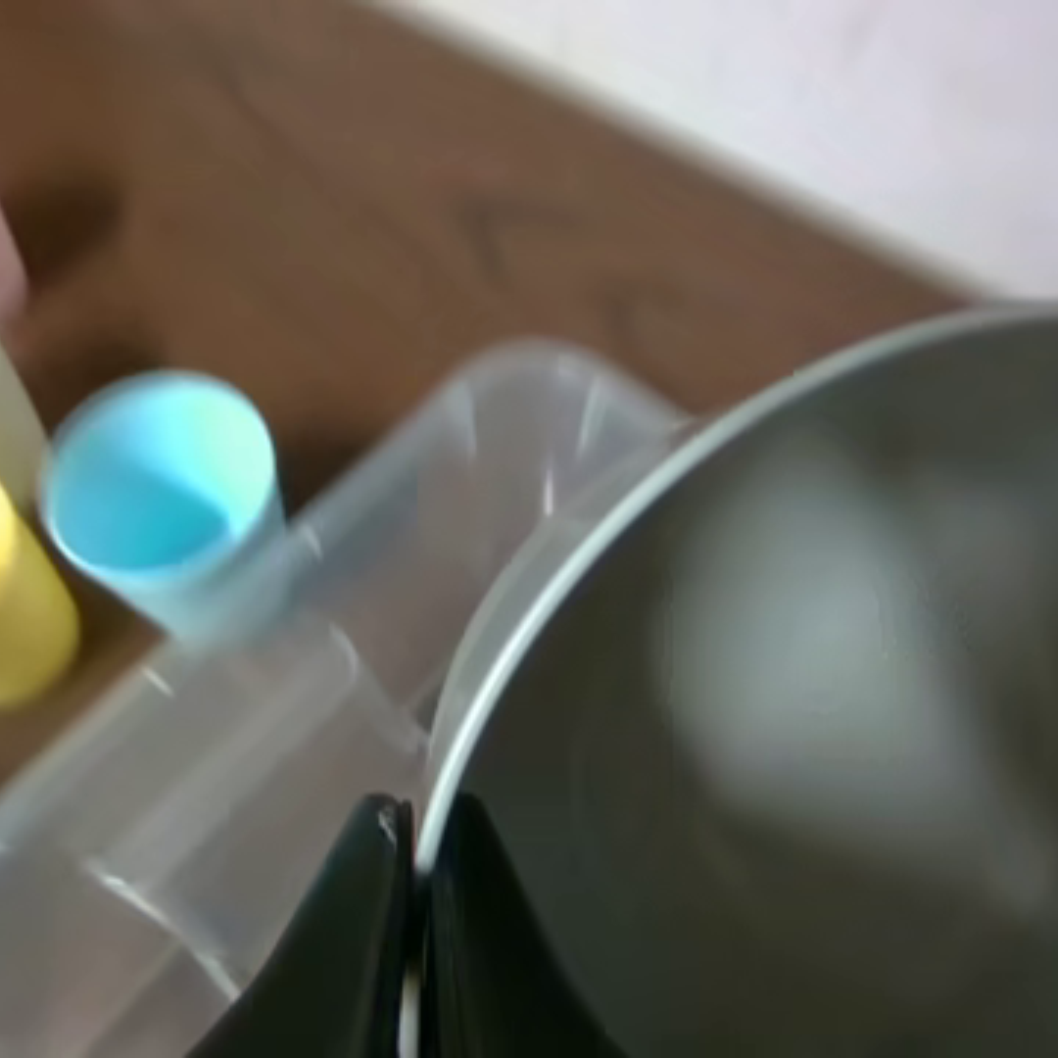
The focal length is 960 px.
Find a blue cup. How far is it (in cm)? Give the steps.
Pixel: (160, 489)
Edges: (155, 374), (169, 630)
Size in the image = sqrt((169 - 155)**2 + (630 - 374)**2) = 256 px
True size ~ 8.7 cm
Distance = focal length * true size / size in the image = 960 * 8.7 / 256 = 32.6 cm
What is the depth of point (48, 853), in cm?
22.4
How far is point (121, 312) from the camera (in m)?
0.459
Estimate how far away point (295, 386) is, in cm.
42.8
